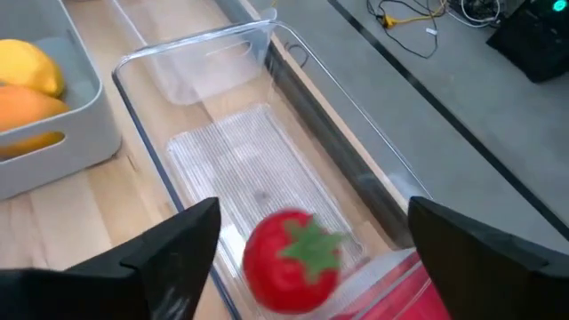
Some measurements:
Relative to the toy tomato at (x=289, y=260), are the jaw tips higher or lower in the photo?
higher
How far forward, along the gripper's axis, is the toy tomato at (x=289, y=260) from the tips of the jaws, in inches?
2.6
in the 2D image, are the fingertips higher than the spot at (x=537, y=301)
yes
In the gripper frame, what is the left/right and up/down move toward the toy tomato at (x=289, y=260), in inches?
0.4 to the left; 3.1 down
